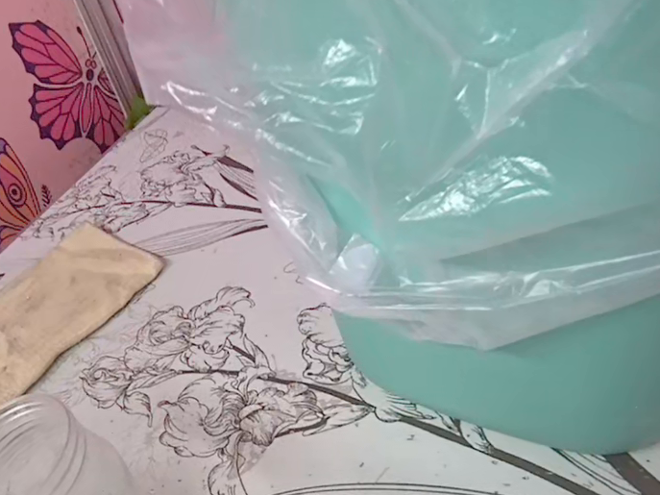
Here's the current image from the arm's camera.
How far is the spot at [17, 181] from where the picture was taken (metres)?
0.731 metres.

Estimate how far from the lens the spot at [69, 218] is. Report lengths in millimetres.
653 millimetres.

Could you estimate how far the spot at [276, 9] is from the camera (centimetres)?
21.3 centimetres.

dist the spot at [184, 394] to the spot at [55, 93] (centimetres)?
48.7 centimetres.

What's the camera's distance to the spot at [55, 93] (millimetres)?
761 millimetres.

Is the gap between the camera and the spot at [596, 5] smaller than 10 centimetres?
Nope.

